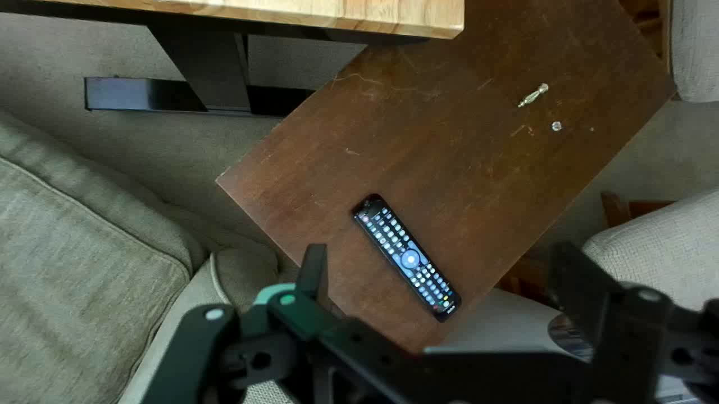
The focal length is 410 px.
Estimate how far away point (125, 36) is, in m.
1.047
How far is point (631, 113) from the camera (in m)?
0.688
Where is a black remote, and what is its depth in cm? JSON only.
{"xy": [385, 229], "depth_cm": 57.9}
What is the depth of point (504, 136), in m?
0.638
